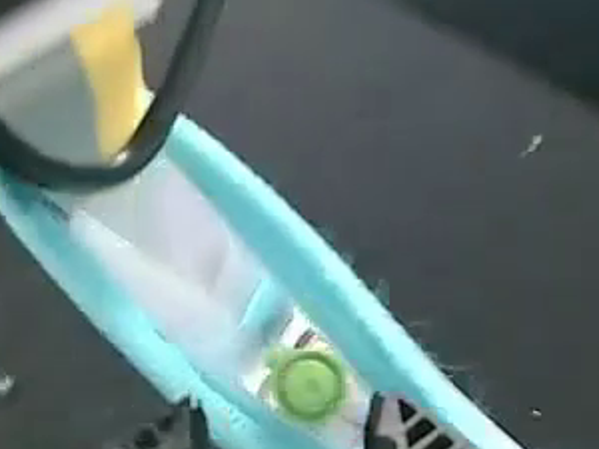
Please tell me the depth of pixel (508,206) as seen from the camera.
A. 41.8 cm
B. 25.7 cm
A.
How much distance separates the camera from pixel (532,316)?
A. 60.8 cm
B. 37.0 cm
B.
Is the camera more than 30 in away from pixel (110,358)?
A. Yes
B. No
B.
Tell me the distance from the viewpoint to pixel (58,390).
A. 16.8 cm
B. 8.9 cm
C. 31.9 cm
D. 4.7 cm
C.
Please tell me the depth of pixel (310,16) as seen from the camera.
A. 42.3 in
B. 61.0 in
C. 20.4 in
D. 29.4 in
C.
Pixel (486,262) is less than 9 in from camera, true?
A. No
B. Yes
A.
